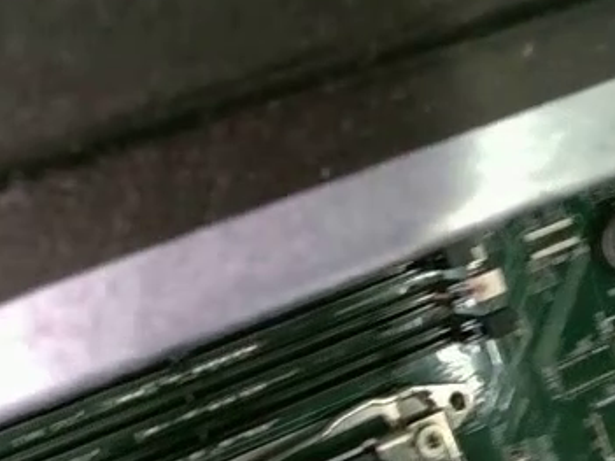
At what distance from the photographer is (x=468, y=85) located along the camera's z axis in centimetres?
3.7

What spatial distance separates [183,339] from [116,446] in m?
0.153

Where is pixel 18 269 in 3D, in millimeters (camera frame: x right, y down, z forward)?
(-13, 2, 32)

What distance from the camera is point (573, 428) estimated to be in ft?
0.645

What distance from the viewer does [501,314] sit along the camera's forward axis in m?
0.176

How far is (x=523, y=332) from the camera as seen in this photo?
0.196 m

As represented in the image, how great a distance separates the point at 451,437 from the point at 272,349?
53mm

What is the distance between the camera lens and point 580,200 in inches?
7.98

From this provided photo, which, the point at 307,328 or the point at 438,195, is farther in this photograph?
the point at 307,328

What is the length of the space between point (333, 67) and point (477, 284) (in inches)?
5.87

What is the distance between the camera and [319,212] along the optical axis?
3.5 centimetres

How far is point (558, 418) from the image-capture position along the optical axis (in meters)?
0.196

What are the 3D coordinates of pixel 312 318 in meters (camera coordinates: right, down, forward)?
(0.001, 0.023, 0.182)

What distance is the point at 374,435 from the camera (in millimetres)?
181

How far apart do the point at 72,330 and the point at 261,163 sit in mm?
12

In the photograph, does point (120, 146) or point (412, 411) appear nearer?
point (120, 146)

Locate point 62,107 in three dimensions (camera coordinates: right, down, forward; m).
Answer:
(-0.011, -0.006, 0.031)

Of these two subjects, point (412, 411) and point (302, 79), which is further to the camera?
point (412, 411)

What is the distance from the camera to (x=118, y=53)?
3.2cm

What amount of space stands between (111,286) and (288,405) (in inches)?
6.03
